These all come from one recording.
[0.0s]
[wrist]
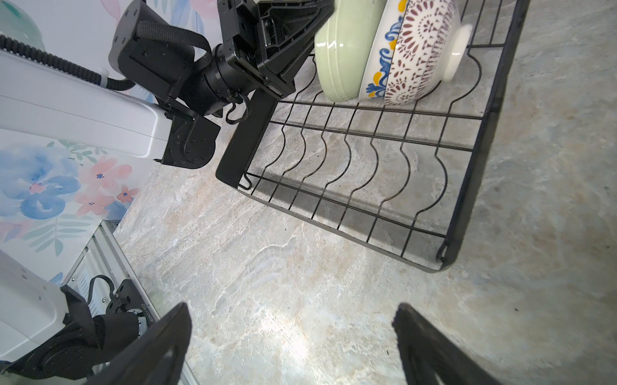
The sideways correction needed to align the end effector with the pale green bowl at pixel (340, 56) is 4.5 cm to the right.
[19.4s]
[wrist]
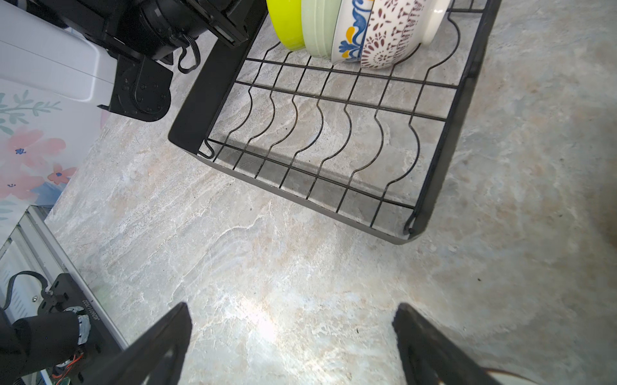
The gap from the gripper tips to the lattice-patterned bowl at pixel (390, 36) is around 23.3 cm.
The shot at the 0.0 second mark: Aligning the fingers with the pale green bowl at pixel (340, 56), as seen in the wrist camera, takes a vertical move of 10.5 cm up.
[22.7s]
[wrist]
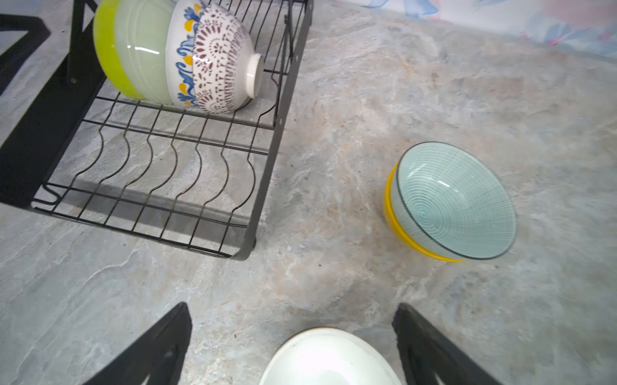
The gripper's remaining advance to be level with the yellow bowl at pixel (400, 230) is 11.4 cm.
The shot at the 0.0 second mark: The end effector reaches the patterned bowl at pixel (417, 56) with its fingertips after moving 12.0 cm to the right, 10.5 cm up and 18.6 cm forward.
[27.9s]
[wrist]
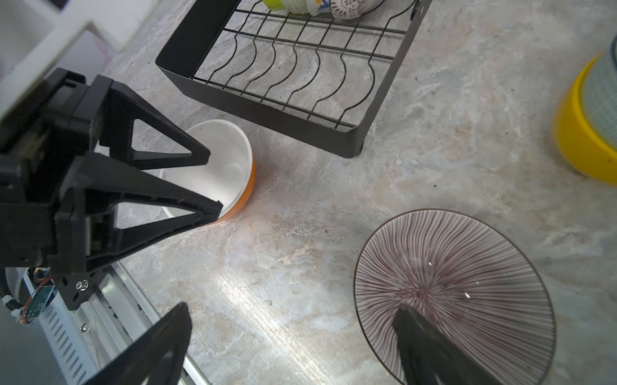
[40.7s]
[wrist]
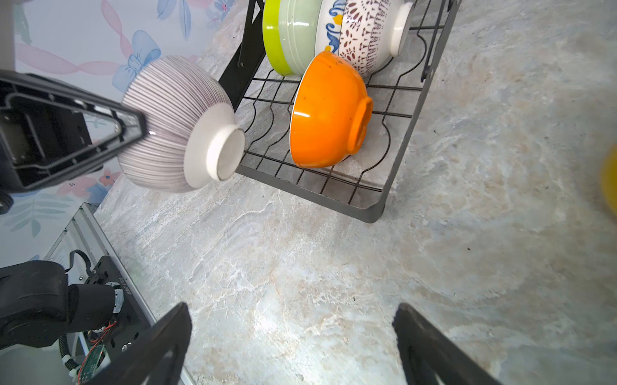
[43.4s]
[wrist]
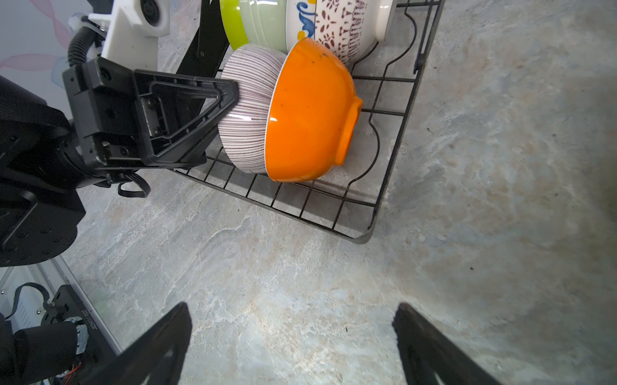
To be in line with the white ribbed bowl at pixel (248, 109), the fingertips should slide 3.9 cm to the left.
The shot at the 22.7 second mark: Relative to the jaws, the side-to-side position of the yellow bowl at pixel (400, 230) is 10.3 cm to the right.
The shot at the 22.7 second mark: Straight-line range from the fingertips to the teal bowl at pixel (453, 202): 23.9 cm.
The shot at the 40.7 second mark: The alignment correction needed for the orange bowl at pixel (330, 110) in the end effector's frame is 3.2 cm to the right and 6.1 cm up.
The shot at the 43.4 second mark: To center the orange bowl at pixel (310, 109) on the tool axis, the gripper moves 1.1 cm to the right and 6.7 cm up.
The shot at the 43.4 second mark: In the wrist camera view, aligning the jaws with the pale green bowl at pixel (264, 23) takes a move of 3.4 cm to the left and 13.4 cm up.
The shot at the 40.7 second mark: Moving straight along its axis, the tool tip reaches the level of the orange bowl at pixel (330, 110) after 15.5 cm.
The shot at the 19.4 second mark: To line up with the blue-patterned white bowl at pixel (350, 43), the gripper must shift right.
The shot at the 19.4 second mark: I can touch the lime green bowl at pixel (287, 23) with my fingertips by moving 0.9 cm to the left, 13.4 cm up and 20.7 cm forward.
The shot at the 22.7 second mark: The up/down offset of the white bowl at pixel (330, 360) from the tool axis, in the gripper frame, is 13.5 cm down.
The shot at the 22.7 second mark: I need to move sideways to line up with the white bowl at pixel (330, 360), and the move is 3.2 cm to the right.
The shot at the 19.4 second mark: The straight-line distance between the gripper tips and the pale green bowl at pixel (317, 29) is 23.2 cm.
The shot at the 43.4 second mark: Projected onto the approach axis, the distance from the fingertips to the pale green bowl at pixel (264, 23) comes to 20.9 cm.
